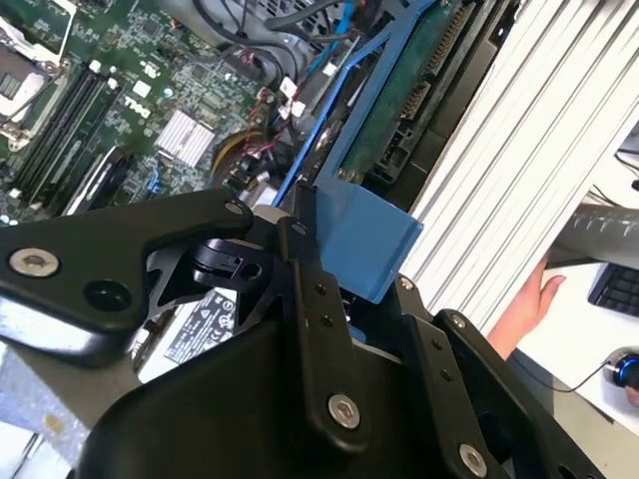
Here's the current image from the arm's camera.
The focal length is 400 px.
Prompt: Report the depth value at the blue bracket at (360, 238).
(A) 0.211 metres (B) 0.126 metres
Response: B

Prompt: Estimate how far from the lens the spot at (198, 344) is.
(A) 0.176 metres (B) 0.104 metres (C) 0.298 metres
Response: C

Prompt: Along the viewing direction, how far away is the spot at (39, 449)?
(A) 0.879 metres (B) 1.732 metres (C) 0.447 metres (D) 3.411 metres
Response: C

